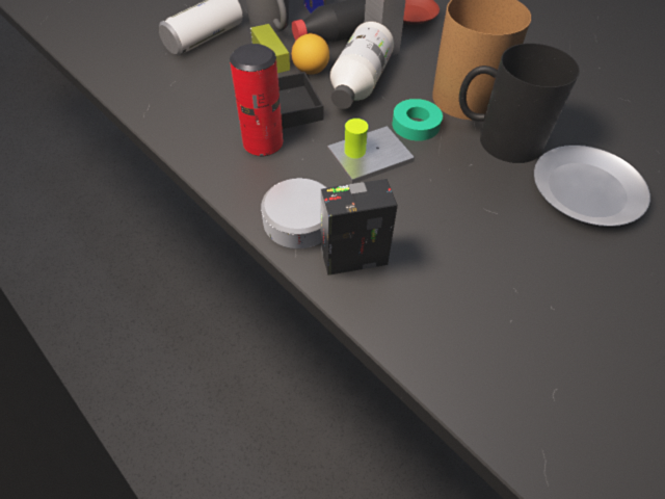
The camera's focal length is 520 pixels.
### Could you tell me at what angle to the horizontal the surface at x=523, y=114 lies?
~89°

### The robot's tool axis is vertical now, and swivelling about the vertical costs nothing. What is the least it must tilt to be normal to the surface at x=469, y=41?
~90°

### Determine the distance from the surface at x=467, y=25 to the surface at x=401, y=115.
~164 mm

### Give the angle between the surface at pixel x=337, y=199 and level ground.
~0°

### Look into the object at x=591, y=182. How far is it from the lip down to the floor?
~11 mm

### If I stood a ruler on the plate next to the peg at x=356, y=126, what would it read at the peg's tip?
~41 mm

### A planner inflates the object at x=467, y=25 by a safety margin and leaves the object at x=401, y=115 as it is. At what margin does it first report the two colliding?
~18 mm

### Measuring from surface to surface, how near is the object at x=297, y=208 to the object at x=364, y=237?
~5 mm

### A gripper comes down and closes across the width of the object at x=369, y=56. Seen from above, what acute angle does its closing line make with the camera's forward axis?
~70°

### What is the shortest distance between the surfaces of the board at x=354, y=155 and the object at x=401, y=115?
~10 mm

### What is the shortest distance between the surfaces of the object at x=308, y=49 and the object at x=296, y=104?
~11 mm

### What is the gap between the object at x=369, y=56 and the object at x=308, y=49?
~20 mm

